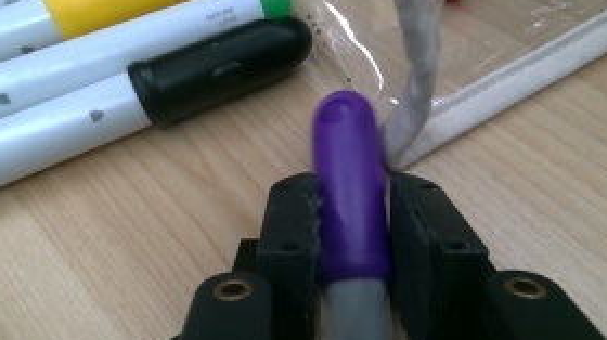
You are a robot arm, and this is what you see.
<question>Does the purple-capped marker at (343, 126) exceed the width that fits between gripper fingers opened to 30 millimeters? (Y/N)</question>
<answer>N.</answer>
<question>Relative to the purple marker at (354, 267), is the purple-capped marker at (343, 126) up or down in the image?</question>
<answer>Up.</answer>
